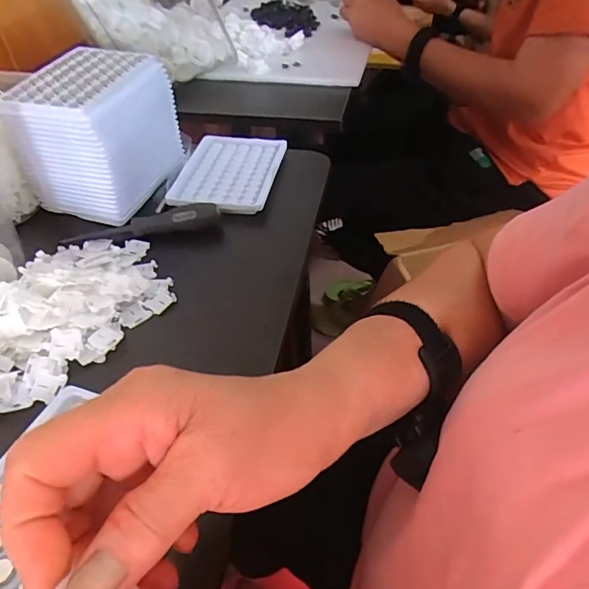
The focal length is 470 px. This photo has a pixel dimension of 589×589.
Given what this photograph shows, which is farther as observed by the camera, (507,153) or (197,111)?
(507,153)

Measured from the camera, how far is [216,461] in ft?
0.53

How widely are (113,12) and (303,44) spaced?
280mm

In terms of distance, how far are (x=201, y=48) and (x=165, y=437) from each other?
0.59m

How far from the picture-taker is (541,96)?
658mm

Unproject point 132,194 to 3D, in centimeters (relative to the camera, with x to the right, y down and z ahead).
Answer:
(-15.1, -9.4, 44.7)

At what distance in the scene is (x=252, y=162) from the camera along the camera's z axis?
1.797 ft

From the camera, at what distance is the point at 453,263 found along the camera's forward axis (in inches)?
13.40

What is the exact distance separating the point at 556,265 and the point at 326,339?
107.5 centimetres

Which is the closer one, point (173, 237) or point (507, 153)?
point (173, 237)

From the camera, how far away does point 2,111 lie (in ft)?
1.29

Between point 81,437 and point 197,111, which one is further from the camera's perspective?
point 197,111

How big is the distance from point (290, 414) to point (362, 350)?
0.246 feet

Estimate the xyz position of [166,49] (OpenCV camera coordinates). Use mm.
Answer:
(-162, -311, 608)

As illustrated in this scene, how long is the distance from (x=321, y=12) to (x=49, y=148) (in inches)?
25.62

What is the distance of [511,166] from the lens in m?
0.77

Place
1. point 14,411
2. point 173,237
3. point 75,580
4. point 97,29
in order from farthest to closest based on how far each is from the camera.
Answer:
point 97,29, point 173,237, point 14,411, point 75,580

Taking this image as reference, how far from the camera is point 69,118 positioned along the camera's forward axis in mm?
381

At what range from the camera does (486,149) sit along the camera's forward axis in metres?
0.78

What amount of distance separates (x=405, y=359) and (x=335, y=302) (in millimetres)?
1078

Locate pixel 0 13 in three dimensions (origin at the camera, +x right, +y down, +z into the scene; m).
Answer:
(-0.424, -0.406, 0.703)

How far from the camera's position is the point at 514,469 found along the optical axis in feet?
0.64

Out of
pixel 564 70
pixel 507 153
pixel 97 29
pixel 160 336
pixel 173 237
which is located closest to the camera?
pixel 160 336
